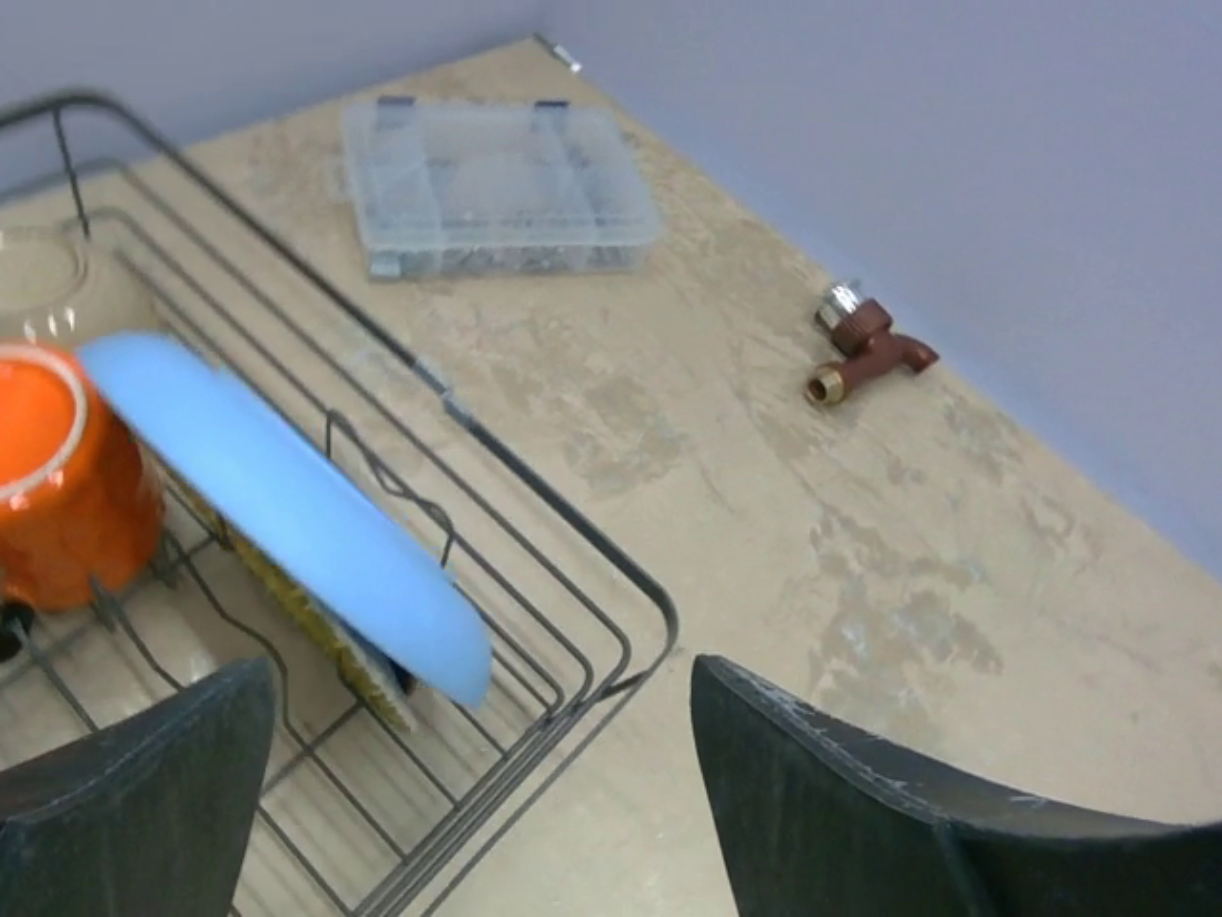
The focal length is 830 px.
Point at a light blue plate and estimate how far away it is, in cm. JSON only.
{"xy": [228, 444], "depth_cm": 24.3}
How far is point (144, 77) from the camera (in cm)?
55.6
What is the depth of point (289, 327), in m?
0.511
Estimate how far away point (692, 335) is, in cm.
56.9
